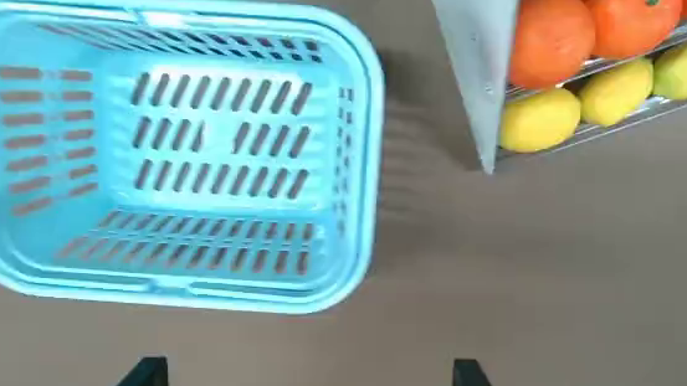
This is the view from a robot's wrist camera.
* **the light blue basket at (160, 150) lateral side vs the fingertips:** Left
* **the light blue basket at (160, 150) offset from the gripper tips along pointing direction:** 38.8 centimetres
